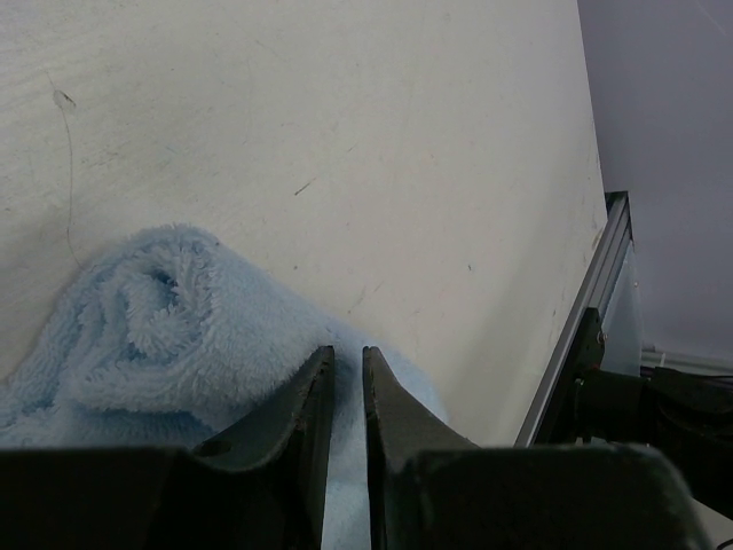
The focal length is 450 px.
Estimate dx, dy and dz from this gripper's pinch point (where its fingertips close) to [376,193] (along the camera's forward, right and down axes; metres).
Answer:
(0.065, 0.009, -0.065)

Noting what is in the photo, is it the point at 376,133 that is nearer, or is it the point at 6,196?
the point at 6,196

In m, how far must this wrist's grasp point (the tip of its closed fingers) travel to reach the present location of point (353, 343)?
0.006

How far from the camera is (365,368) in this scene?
0.393 ft

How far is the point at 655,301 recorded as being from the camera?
65.8 cm

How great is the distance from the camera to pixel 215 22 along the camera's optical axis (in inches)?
5.80

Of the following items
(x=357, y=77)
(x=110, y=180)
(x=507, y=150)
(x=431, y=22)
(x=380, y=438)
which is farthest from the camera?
(x=507, y=150)

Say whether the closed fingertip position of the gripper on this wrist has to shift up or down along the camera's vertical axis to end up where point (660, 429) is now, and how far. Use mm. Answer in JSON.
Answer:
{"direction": "down", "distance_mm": 97}

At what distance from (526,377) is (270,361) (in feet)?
0.98

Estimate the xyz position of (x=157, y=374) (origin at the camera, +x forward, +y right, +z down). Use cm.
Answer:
(10.3, -5.0, 2.2)

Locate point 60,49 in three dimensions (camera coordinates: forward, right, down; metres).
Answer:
(0.115, -0.082, -0.060)

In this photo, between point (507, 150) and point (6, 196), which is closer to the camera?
point (6, 196)

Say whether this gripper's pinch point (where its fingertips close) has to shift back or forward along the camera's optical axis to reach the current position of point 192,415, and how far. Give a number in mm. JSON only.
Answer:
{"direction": "back", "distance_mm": 40}

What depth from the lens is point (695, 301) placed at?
0.62m

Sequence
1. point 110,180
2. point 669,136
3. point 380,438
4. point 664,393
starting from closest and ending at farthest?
point 380,438 < point 110,180 < point 664,393 < point 669,136

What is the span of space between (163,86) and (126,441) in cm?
10.3

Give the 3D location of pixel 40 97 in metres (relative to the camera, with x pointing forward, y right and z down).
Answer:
(0.113, -0.085, -0.046)

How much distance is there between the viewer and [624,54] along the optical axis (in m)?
0.47

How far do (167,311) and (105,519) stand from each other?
85 millimetres

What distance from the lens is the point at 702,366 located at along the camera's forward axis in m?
0.66

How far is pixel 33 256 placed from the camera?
113mm

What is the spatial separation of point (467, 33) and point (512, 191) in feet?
0.37

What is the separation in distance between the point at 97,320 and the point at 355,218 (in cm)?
11.6

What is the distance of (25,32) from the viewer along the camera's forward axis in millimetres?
110

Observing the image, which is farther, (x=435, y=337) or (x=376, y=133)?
(x=435, y=337)

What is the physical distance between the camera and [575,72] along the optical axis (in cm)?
42.5

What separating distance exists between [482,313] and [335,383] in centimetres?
18.2
